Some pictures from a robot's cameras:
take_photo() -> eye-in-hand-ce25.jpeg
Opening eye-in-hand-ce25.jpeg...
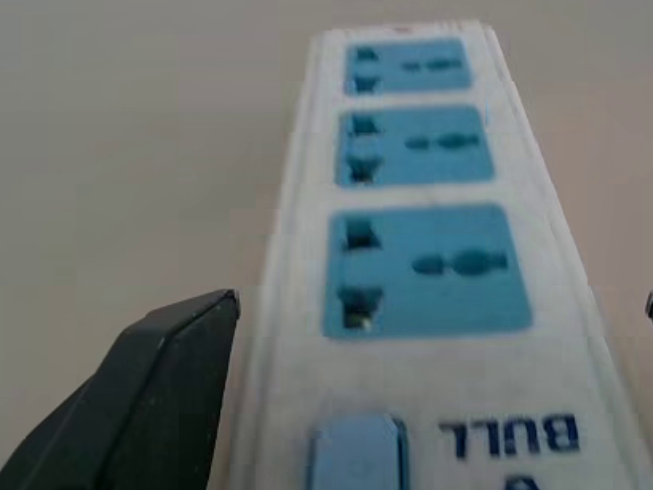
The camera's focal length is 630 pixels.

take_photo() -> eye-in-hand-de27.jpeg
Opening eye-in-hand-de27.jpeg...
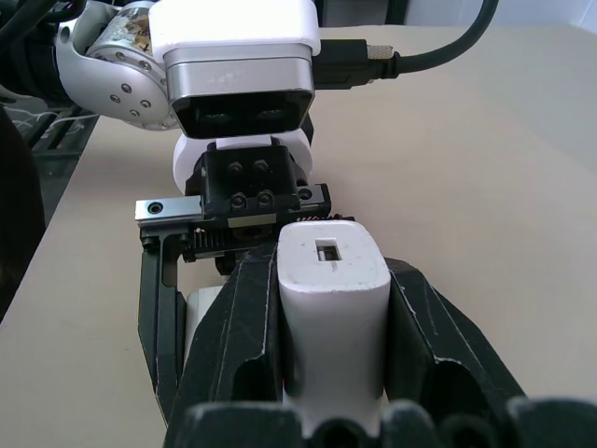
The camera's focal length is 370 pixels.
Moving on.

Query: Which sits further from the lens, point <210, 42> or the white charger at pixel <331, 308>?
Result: Point <210, 42>.
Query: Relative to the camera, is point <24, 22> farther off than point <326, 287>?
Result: Yes.
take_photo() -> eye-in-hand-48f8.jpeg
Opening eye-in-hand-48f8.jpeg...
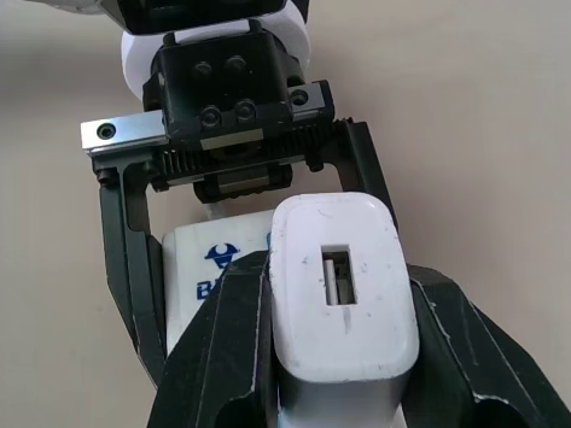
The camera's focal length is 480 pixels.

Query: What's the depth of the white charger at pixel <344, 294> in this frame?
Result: 8.1 cm.
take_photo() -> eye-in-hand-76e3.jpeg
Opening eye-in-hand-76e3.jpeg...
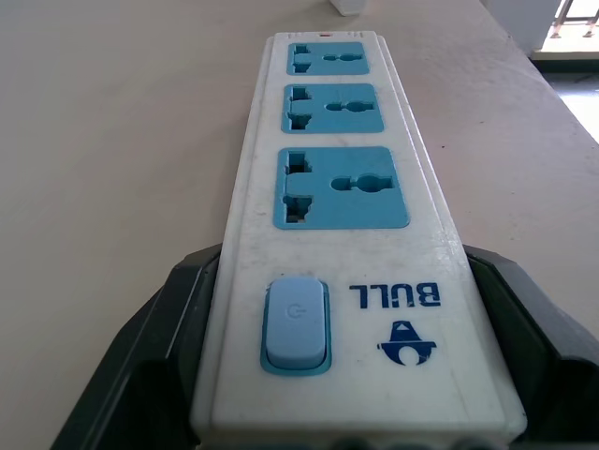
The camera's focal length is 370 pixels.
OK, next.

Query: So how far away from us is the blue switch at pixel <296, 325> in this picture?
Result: 7.0 cm.
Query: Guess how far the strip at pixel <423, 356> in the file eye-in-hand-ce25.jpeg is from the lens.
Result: 9.0 cm.
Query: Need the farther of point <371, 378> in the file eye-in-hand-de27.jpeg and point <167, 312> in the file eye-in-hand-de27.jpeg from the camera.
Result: Point <167, 312> in the file eye-in-hand-de27.jpeg.
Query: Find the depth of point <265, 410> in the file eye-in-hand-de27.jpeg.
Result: 4.9 cm.
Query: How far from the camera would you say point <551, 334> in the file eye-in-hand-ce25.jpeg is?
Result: 8.9 cm.
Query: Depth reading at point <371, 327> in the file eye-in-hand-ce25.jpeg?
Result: 9.6 cm.
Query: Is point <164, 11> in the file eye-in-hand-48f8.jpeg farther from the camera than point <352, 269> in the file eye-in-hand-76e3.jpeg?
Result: Yes.
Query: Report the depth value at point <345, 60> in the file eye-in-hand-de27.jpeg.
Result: 11.8 cm.
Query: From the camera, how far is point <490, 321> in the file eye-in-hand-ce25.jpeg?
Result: 9.3 cm.
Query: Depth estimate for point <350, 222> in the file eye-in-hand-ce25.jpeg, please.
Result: 11.4 cm.
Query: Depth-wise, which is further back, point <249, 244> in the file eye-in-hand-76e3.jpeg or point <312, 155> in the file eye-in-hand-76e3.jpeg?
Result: Point <312, 155> in the file eye-in-hand-76e3.jpeg.
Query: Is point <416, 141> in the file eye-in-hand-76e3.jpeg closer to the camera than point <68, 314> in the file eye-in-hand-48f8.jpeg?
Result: Yes.
